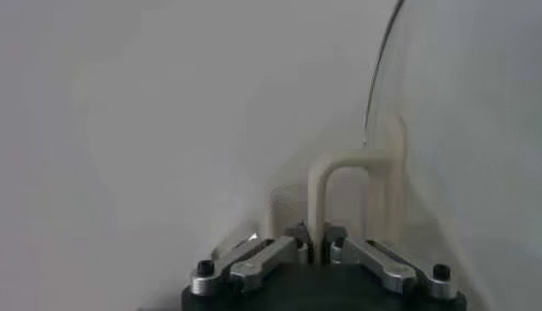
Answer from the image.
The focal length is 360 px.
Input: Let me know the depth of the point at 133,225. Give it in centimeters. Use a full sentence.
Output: Relative to the camera, the point at 133,225 sits at a depth of 60 cm.
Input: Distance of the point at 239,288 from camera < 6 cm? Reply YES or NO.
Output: NO
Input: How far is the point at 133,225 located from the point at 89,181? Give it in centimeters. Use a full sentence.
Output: The distance separating the point at 133,225 and the point at 89,181 is roughly 10 cm.
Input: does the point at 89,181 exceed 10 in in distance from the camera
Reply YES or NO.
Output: YES
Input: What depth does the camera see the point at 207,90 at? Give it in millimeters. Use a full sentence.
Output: In camera coordinates, the point at 207,90 has a depth of 489 mm.
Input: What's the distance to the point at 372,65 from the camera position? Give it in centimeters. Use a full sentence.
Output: The camera sees the point at 372,65 at a depth of 47 cm.
